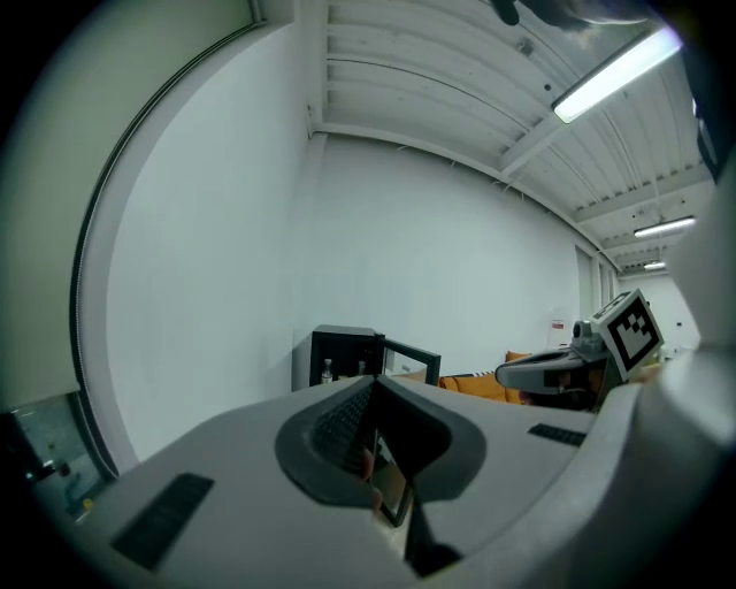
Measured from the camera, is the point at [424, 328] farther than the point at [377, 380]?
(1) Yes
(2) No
1
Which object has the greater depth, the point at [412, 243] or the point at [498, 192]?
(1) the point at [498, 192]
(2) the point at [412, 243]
1
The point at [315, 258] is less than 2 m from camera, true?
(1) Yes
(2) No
1
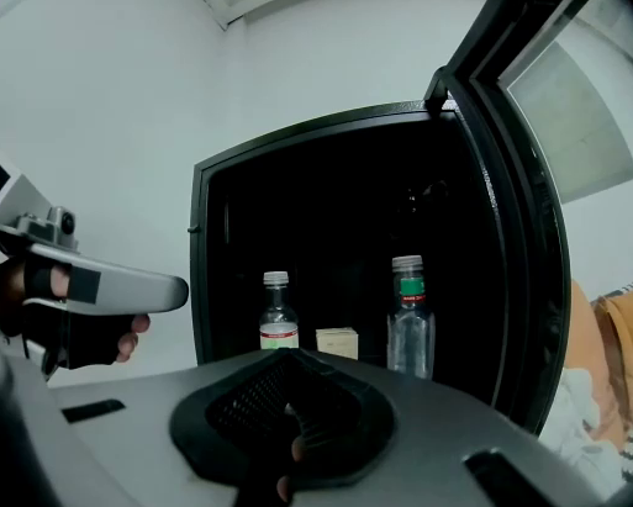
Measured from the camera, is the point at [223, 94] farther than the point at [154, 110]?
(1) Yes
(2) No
1
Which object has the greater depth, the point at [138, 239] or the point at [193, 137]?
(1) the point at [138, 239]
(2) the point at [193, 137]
2
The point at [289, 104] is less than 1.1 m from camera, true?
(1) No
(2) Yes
2
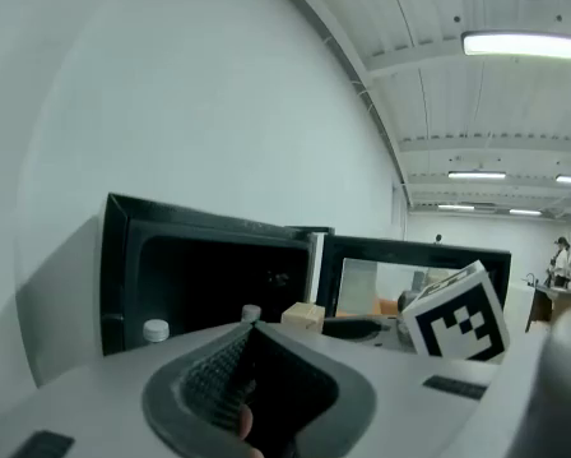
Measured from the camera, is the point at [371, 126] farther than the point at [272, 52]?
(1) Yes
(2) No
1
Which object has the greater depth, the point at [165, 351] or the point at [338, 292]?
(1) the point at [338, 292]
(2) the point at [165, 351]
1
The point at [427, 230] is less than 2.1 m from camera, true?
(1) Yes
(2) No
2
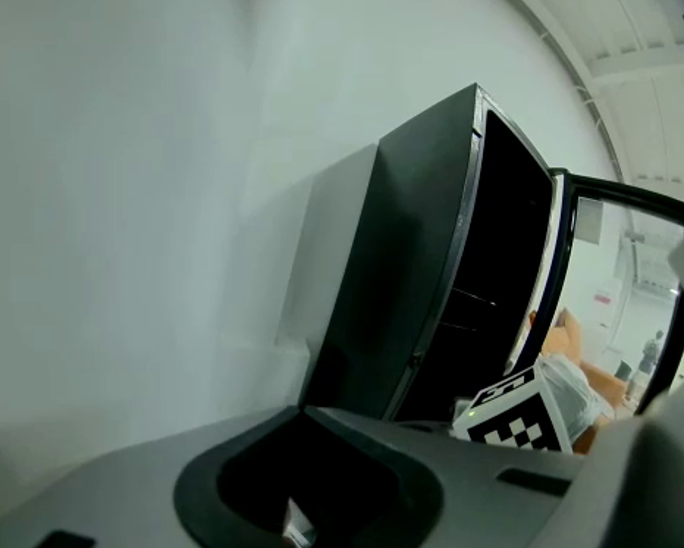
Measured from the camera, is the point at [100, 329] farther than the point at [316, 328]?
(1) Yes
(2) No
2
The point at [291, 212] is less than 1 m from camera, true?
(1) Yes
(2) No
1
